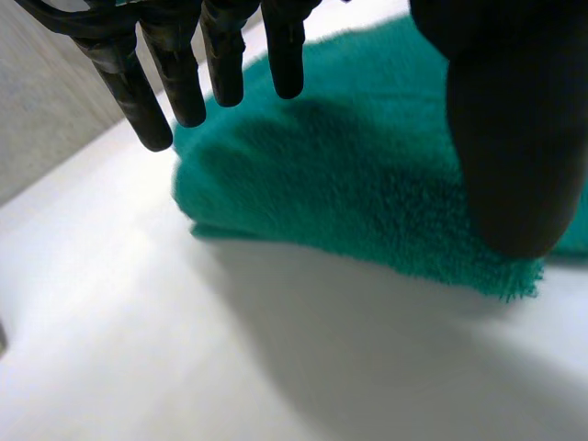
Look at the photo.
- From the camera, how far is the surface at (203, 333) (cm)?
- Close to 18.2 cm.
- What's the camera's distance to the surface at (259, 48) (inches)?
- 20.8 in or so.
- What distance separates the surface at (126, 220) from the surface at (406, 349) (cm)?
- That's roughly 23.9 cm.
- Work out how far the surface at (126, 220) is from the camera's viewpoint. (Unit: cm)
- I'd say 29.2 cm.
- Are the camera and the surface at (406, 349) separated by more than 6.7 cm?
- Yes.
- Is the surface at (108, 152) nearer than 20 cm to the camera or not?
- No.
